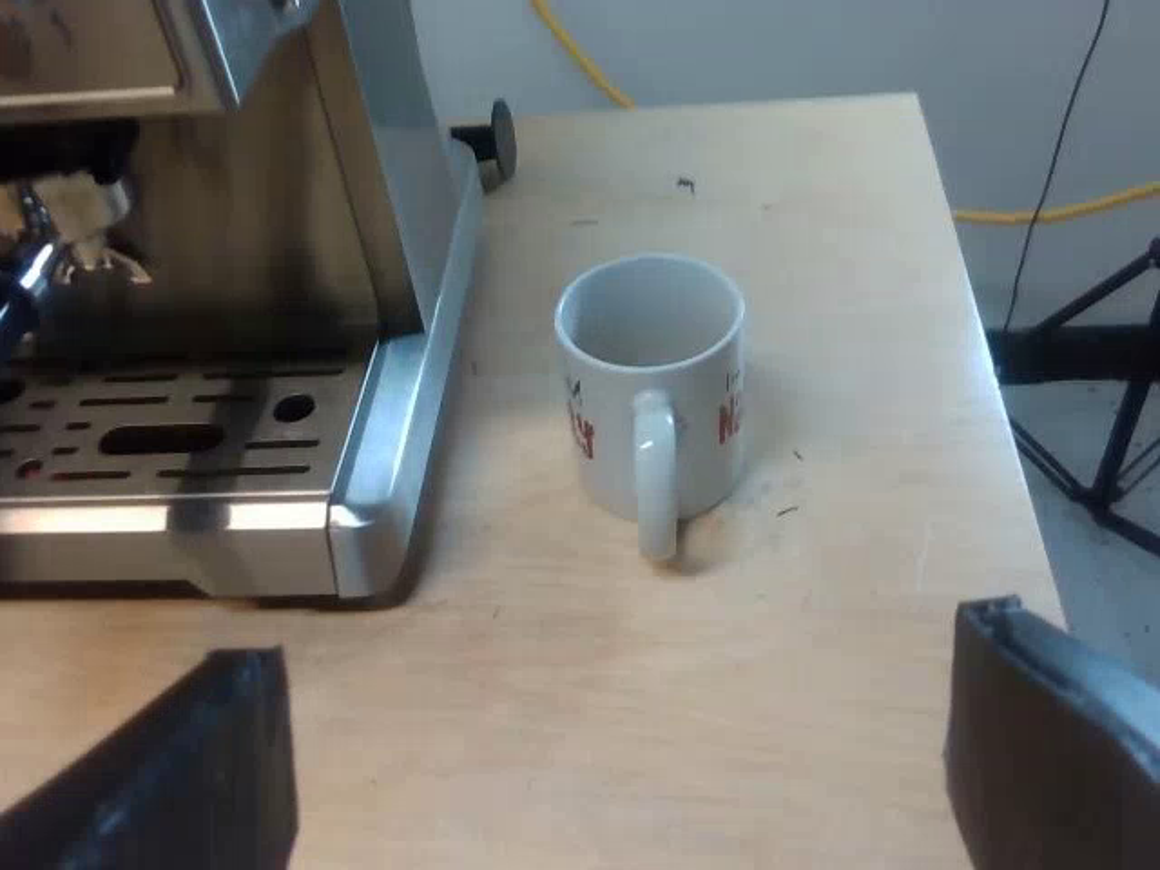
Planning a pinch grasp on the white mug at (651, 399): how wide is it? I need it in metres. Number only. 0.074
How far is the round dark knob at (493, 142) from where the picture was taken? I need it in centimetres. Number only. 69.9
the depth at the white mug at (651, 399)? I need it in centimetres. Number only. 44.7
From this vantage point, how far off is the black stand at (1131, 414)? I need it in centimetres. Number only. 134.5
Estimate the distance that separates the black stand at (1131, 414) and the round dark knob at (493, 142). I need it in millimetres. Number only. 970
